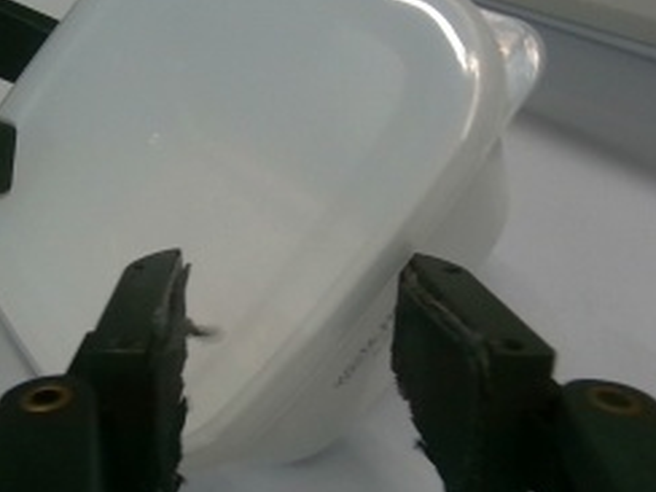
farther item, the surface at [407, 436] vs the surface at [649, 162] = the surface at [649, 162]
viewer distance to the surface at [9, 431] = 0.056 metres
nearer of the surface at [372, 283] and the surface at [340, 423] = the surface at [372, 283]
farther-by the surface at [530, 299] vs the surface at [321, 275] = 0.070 metres
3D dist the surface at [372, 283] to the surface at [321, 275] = 0.009 metres
